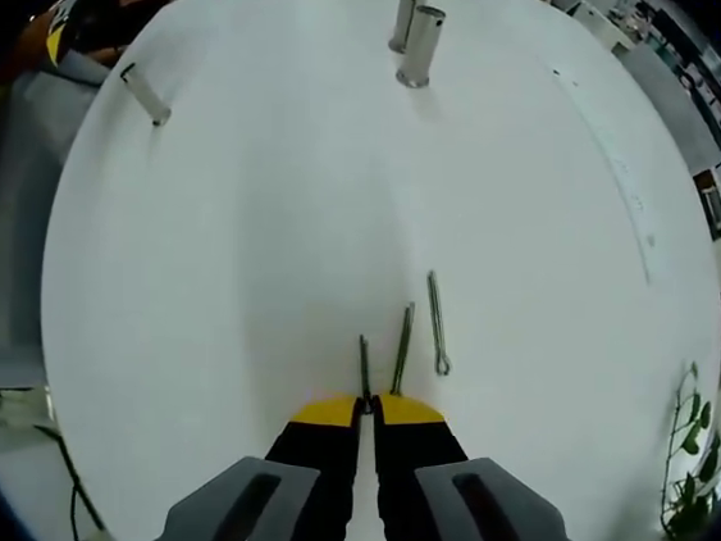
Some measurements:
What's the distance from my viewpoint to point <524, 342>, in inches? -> 5.1 in
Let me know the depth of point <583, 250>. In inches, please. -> 5.7 in
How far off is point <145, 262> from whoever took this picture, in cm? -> 12.7 cm
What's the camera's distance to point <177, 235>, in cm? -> 13.1 cm
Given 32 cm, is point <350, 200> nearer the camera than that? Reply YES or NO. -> YES
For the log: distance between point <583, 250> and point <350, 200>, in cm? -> 16.5 cm
